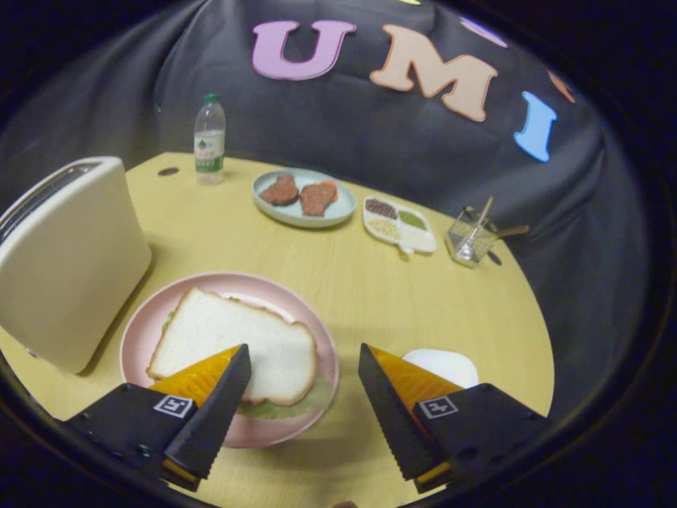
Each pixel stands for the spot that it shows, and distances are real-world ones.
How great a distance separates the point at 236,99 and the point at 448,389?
33.56 inches

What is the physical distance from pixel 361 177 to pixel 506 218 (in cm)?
55.6

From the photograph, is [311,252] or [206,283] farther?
[311,252]

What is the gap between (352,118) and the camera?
56.1cm

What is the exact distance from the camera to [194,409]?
5.4 cm

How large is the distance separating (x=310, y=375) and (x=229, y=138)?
31.95 inches

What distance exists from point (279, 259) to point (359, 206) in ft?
0.908

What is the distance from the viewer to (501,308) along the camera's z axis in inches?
15.62

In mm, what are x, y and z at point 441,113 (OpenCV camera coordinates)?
(310, -463, 496)

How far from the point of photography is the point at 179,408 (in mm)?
49

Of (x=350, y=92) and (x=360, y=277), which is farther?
(x=350, y=92)

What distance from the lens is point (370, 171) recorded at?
2.233ft

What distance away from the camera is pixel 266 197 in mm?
407

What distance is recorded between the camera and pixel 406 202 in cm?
62.9

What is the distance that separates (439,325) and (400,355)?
0.321 feet

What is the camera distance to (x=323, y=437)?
6.03 inches

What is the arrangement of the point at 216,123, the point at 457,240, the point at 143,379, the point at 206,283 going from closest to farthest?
the point at 143,379 < the point at 206,283 < the point at 216,123 < the point at 457,240

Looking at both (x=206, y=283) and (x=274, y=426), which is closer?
(x=274, y=426)

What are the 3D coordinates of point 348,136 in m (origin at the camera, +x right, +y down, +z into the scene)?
(0.037, -0.400, 0.607)

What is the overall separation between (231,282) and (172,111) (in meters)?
0.810

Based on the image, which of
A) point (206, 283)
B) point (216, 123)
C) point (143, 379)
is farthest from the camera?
point (216, 123)

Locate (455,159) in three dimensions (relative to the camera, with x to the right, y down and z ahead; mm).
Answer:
(367, -335, 593)

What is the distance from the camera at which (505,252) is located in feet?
2.075
